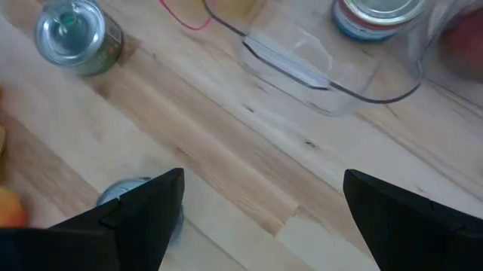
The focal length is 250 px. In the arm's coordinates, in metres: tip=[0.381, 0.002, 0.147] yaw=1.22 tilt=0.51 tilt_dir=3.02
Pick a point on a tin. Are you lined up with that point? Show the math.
Tin: pixel (370, 19)
Going straight down, the gripper lands at: (270, 174)
Error right in the image ≈ 0.095 m
Error up in the image ≈ 0.144 m
Image right, in the arm's axes = (cos(yaw), sin(yaw)) = (cos(1.22), sin(1.22)) = (0.344, 0.939)
Image up, in the arm's axes = (-sin(yaw), cos(yaw)) = (-0.939, 0.344)
Move = error right × image right + error up × image up = 0.095 × (0.344, 0.939) + 0.144 × (-0.939, 0.344) = (-0.103, 0.139) m
Target = tip + move = (0.381, 0.002) + (-0.103, 0.139) = (0.278, 0.141) m
Distance to move = √((-0.103)² + 0.139²) = 0.173 m
Lined up (within 0.02 m)? 0.173 ≥ 0.02, so no
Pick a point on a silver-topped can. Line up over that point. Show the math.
Silver-topped can: pixel (78, 33)
Going straight down, the gripper lands at: (270, 174)
Error right in the image ≈ -0.209 m
Error up in the image ≈ 0.155 m
Image right, in the arm's axes = (cos(yaw), sin(yaw)) = (cos(1.22), sin(1.22)) = (0.344, 0.939)
Image up, in the arm's axes = (-sin(yaw), cos(yaw)) = (-0.939, 0.344)
Move = error right × image right + error up × image up = -0.209 × (0.344, 0.939) + 0.155 × (-0.939, 0.344) = (-0.217, -0.143) m
Target = tip + move = (0.381, 0.002) + (-0.217, -0.143) = (0.164, -0.141) m
Distance to move = √((-0.217)² + (-0.143)²) = 0.260 m
Lined up before the move (within 0.02 m)? 0.260 ≥ 0.02, so no
